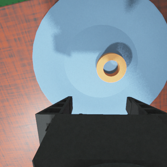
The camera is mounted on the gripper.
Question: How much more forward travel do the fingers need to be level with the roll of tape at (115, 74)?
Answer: Ignoring sideways offset, the roll of tape at (115, 74) is ahead of the fingertips along the gripper's pointing direction by 0.103m.

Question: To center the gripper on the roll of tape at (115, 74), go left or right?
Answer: Compared with the jaws, the roll of tape at (115, 74) is off to the right.

